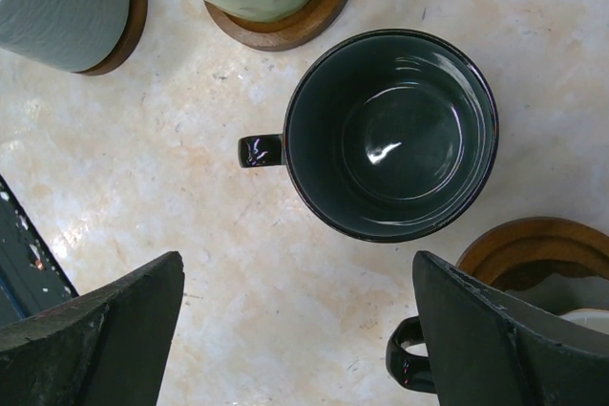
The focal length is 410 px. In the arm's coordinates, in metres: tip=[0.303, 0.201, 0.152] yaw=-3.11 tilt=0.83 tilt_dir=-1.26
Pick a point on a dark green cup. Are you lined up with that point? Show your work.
Dark green cup: pixel (385, 144)
Spot straight below the gripper: (359, 217)
Offset right in the picture ≈ 0.018 m
Offset up in the picture ≈ 0.047 m
Picture right, in the arm's axes = (cos(yaw), sin(yaw)) = (cos(-3.11), sin(-3.11)) = (-1.000, -0.032)
Picture up, in the arm's axes = (-sin(yaw), cos(yaw)) = (0.032, -1.000)
Move = offset right * picture right + offset up * picture up = 0.018 * (-1.000, -0.032) + 0.047 * (0.032, -1.000) = (-0.016, -0.048) m
Target = tip + move = (0.303, 0.201) + (-0.016, -0.048) = (0.287, 0.153) m
Length of the move = sqrt((-0.016)^2 + (-0.048)^2) = 0.051 m
Lined up (within 0.02 m)? 0.051 >= 0.02, so no
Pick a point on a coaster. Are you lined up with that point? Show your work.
Coaster: pixel (535, 247)
Spot straight below the gripper: (359, 217)
Offset right in the picture ≈ 0.105 m
Offset up in the picture ≈ -0.012 m
Picture right, in the arm's axes = (cos(yaw), sin(yaw)) = (cos(-3.11), sin(-3.11)) = (-1.000, -0.032)
Picture up, in the arm's axes = (-sin(yaw), cos(yaw)) = (0.032, -1.000)
Move = offset right * picture right + offset up * picture up = 0.105 * (-1.000, -0.032) + (-0.012) * (0.032, -1.000) = (-0.105, 0.009) m
Target = tip + move = (0.303, 0.201) + (-0.105, 0.009) = (0.198, 0.210) m
Length of the move = sqrt((-0.105)^2 + 0.009^2) = 0.105 m
Lined up (within 0.02 m)? 0.105 >= 0.02, so no
